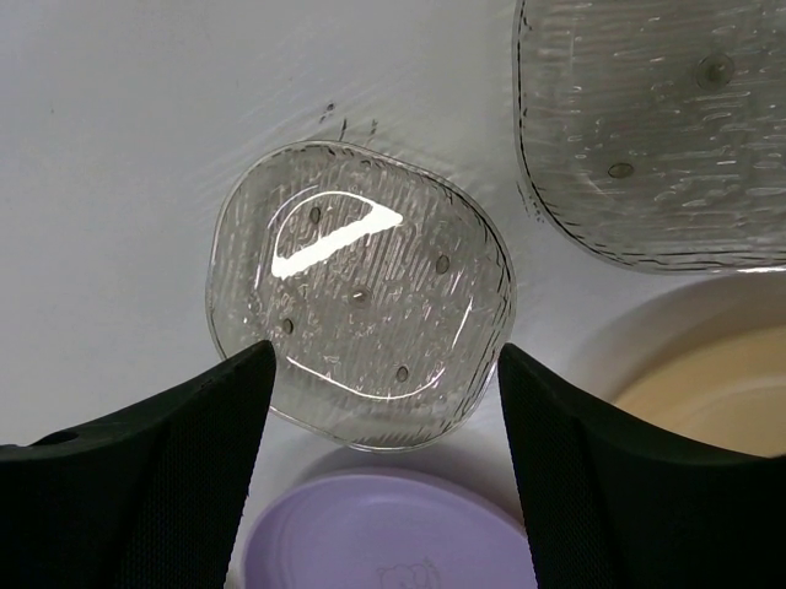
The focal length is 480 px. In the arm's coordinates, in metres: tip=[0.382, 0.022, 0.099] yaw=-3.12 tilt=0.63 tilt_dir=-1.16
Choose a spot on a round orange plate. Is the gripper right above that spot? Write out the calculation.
Round orange plate: pixel (700, 381)
Going straight down, the gripper lands at: (441, 281)
Error right in the picture ≈ 0.113 m
Error up in the picture ≈ -0.032 m
Picture right, in the arm's axes = (cos(yaw), sin(yaw)) = (cos(-3.12), sin(-3.12)) = (-1.000, -0.022)
Picture up, in the arm's axes = (-sin(yaw), cos(yaw)) = (0.022, -1.000)
Move = error right × picture right + error up × picture up = 0.113 × (-1.000, -0.022) + (-0.032) × (0.022, -1.000) = (-0.114, 0.030) m
New position = tip + move = (0.382, 0.022) + (-0.114, 0.030) = (0.268, 0.052) m
Distance to move = √((-0.114)² + 0.030²) = 0.118 m
Lined up (within 0.02 m)? 0.118 ≥ 0.02, so no
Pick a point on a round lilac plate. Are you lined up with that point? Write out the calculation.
Round lilac plate: pixel (369, 540)
Going straight down, the gripper lands at: (441, 281)
Error right in the picture ≈ -0.037 m
Error up in the picture ≈ -0.159 m
Picture right, in the arm's axes = (cos(yaw), sin(yaw)) = (cos(-3.12), sin(-3.12)) = (-1.000, -0.022)
Picture up, in the arm's axes = (-sin(yaw), cos(yaw)) = (0.022, -1.000)
Move = error right × picture right + error up × picture up = -0.037 × (-1.000, -0.022) + (-0.159) × (0.022, -1.000) = (0.034, 0.160) m
New position = tip + move = (0.382, 0.022) + (0.034, 0.160) = (0.416, 0.182) m
Distance to move = √(0.034² + 0.160²) = 0.164 m
Lined up (within 0.02 m)? 0.164 ≥ 0.02, so no
